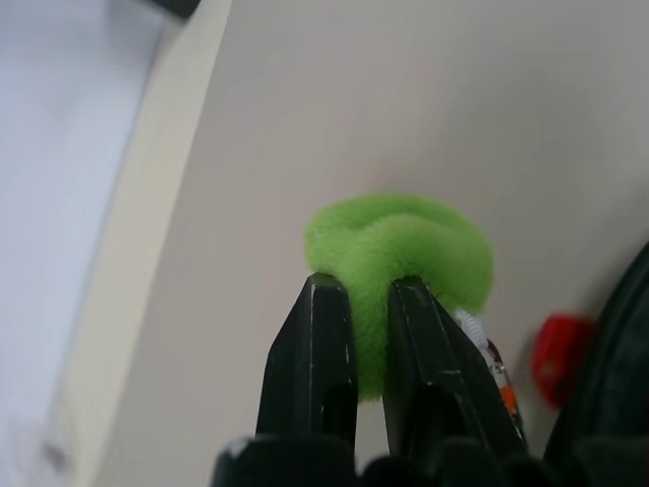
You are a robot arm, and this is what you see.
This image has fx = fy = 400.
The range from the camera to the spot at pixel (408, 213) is 4.2 in.
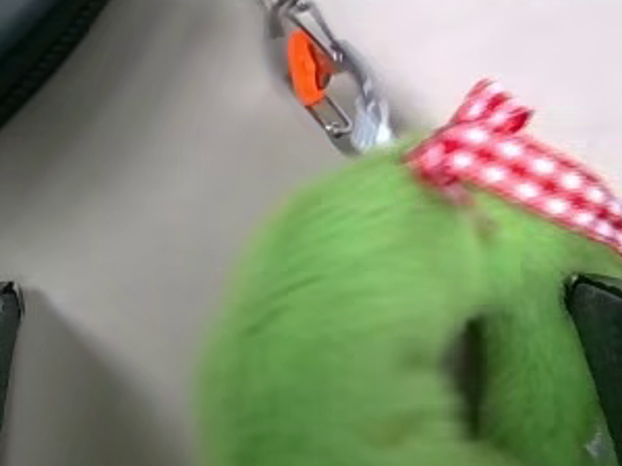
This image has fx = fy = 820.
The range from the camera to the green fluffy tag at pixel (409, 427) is 3.6 in.
